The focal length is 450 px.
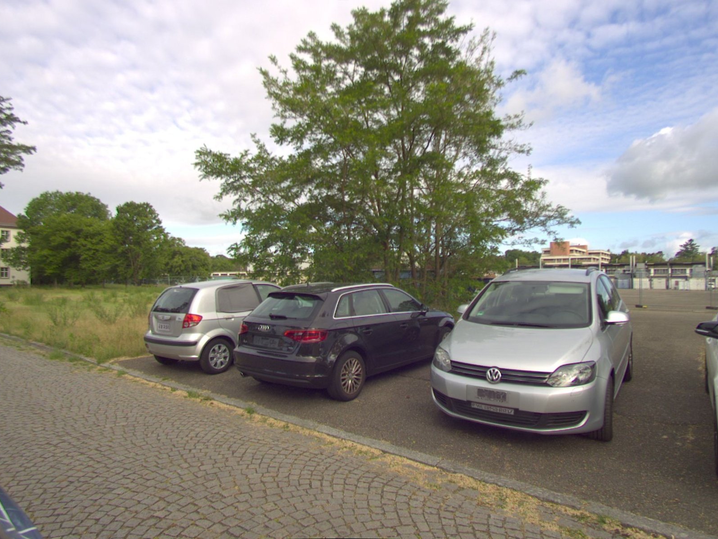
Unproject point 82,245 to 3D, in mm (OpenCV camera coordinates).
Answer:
(-39088, -3354, 62061)

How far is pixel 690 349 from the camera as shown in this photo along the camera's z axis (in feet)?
28.1

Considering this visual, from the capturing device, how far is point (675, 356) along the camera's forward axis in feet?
25.6

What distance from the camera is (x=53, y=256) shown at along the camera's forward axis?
207ft

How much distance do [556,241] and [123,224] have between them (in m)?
53.2

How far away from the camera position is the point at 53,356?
30.1 feet

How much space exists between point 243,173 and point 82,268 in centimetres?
6006

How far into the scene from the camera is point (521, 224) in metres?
16.7

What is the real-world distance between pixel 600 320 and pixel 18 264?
9402 centimetres

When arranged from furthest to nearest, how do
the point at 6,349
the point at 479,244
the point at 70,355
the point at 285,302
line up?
the point at 479,244, the point at 6,349, the point at 70,355, the point at 285,302

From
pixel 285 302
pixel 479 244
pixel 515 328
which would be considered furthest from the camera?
pixel 479 244

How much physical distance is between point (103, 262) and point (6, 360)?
55.5 meters

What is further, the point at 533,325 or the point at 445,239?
the point at 445,239

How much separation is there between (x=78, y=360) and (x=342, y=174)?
295 inches

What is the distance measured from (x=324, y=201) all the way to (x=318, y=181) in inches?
57.0

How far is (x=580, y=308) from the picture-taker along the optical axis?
576 centimetres

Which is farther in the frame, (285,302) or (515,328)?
(285,302)

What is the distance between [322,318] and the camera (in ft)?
17.7

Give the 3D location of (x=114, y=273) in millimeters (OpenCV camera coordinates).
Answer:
(-34167, 569, 61486)

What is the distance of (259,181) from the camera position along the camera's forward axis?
12871 mm

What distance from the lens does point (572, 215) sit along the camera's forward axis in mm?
15183

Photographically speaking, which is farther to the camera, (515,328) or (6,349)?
(6,349)

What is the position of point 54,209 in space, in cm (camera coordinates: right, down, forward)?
(-5244, -994, 7555)
